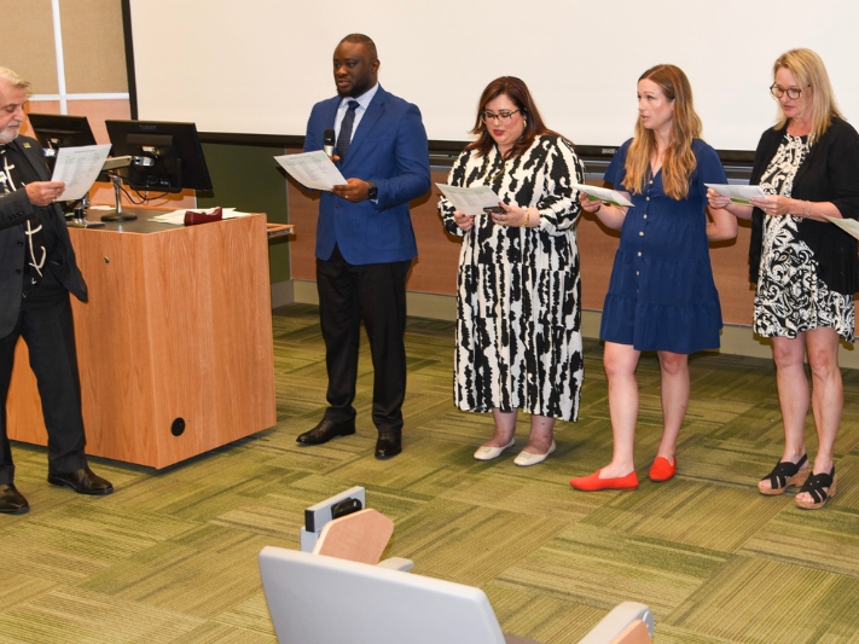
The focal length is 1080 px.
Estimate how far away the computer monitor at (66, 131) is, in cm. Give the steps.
Edge pixels: (33, 131), (93, 135)
Physical size ~ 25.7 cm
Size in the image = sqrt((93 - 33)**2 + (135 - 131)**2) = 60 px
Depth = focal length * physical size / size in the image = 1080 * 25.7 / 60 = 462.6 cm
